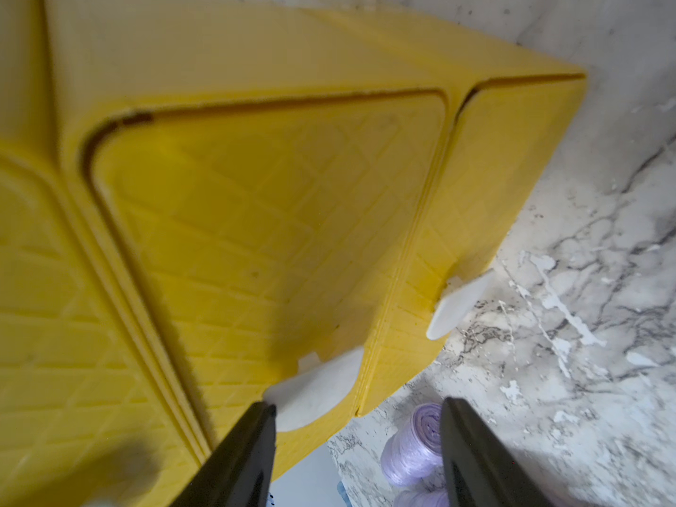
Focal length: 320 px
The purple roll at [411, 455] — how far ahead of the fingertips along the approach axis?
88 millimeters.

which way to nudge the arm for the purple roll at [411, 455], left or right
Right.

